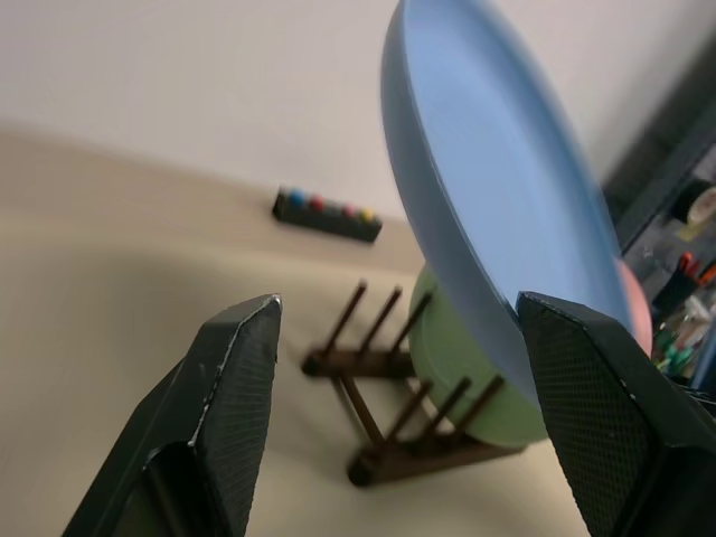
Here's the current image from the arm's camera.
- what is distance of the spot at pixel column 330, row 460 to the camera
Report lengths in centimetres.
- 30.0 centimetres
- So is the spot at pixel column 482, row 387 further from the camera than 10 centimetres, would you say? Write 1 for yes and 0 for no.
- 1
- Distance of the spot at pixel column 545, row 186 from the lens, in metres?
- 0.268 metres
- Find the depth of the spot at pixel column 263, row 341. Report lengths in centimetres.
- 8.8 centimetres
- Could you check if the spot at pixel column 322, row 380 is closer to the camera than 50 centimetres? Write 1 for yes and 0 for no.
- 1
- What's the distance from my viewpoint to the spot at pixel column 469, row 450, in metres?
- 0.336 metres
